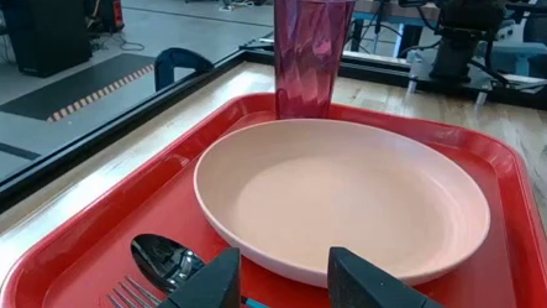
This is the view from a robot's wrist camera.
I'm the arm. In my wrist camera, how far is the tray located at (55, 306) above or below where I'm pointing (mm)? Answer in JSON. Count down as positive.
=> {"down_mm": 107}
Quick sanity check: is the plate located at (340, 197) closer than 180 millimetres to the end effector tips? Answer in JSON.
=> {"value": false}
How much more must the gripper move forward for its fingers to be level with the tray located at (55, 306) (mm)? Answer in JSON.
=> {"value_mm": 132}
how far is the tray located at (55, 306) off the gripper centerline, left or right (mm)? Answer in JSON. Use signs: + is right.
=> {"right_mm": -146}
